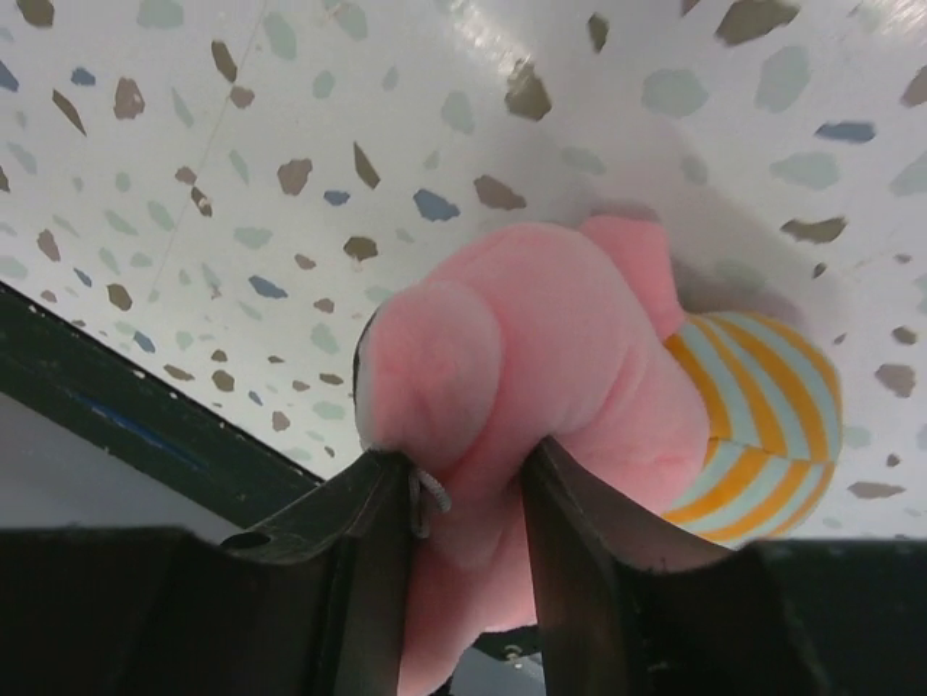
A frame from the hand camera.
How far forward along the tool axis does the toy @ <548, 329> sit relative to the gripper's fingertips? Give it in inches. About 0.4 inches.
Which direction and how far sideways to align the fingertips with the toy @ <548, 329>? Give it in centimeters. Right by 1.9 centimeters.
